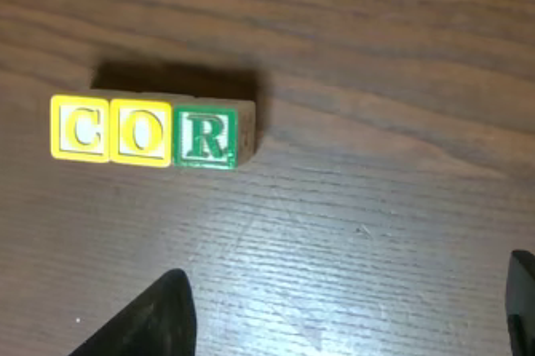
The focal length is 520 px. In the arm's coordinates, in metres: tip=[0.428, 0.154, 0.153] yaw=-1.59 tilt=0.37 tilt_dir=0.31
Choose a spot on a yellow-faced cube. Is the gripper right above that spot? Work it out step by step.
Yellow-faced cube: at (142, 117)
Spot straight below the gripper: (377, 162)
Gap right in the picture ≈ -0.103 m
Gap up in the picture ≈ 0.023 m
Picture right, in the arm's axes = (cos(yaw), sin(yaw)) = (cos(-1.59), sin(-1.59)) = (-0.019, -1.000)
Picture up, in the arm's axes = (-sin(yaw), cos(yaw)) = (1.000, -0.019)
Move = gap right × picture right + gap up × picture up = -0.103 × (-0.019, -1.000) + 0.023 × (1.000, -0.019) = (0.025, 0.103) m
Target = tip + move = (0.428, 0.154) + (0.025, 0.103) = (0.453, 0.257) m
Length of the move = √(0.025² + 0.103²) = 0.106 m
Lined up (within 0.02 m)? 0.106 ≥ 0.02, so no
